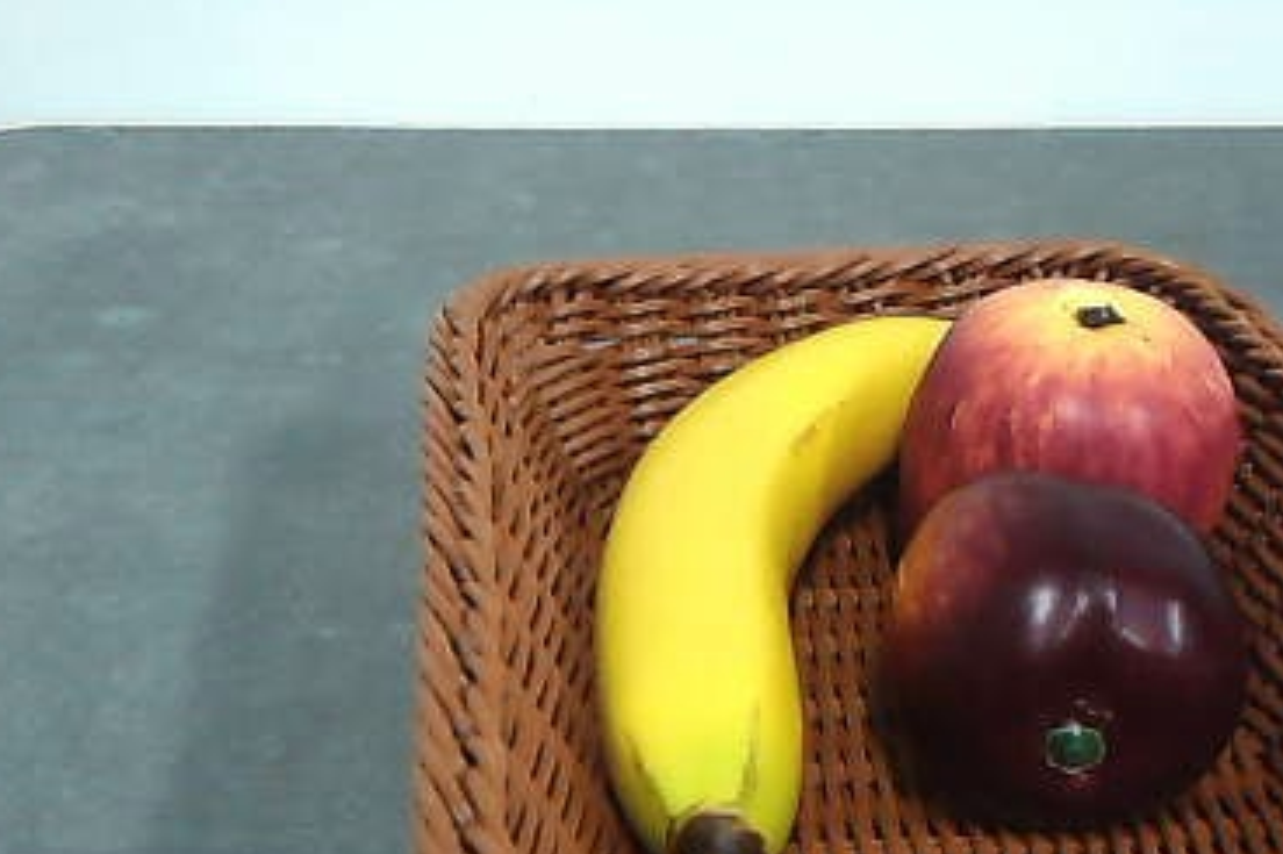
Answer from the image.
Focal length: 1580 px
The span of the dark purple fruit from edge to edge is 6 centimeters.
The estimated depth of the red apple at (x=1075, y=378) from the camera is 32 centimeters.
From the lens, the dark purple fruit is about 27 centimeters away.
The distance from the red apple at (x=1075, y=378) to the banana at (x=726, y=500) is 7 centimeters.
